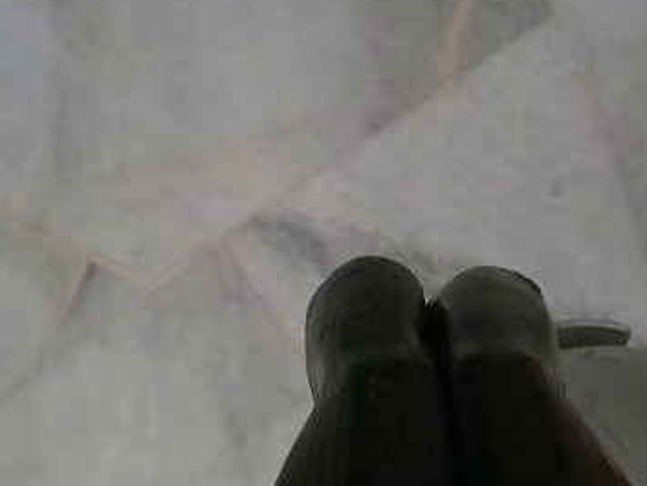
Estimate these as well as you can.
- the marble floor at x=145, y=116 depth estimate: 69.8 centimetres
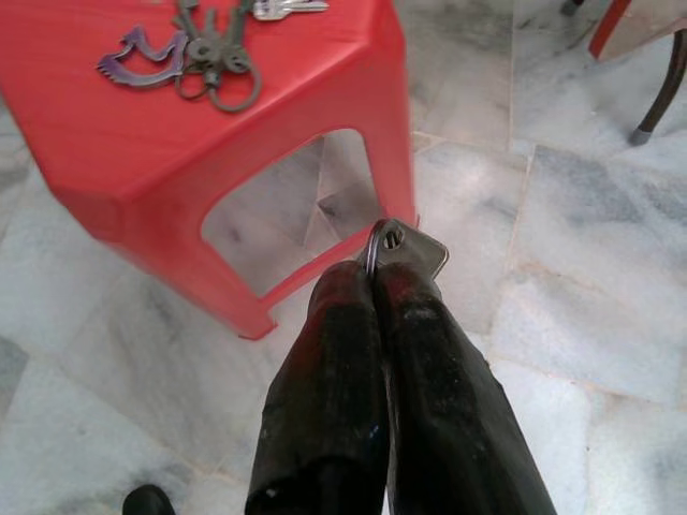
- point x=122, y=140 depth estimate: 27.9 centimetres
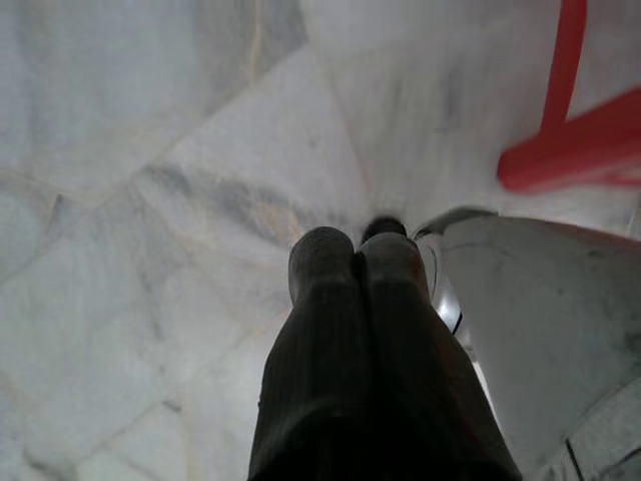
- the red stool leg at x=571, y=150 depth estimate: 46.0 centimetres
